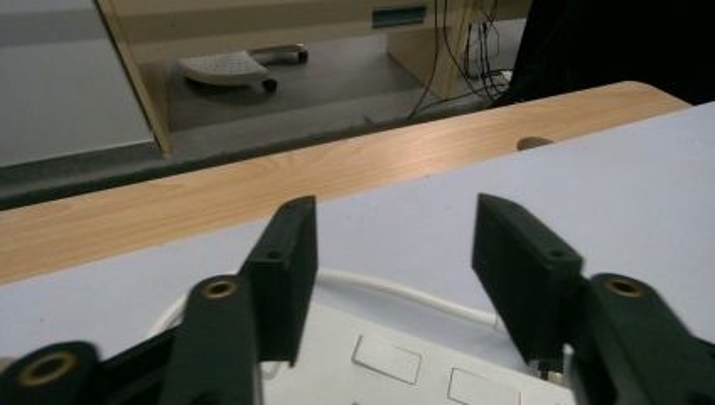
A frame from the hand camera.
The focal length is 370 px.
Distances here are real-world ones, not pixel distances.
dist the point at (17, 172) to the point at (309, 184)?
57.1 inches.
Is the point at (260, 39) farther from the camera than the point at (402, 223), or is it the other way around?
The point at (260, 39).
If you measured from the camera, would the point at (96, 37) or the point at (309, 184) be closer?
The point at (309, 184).
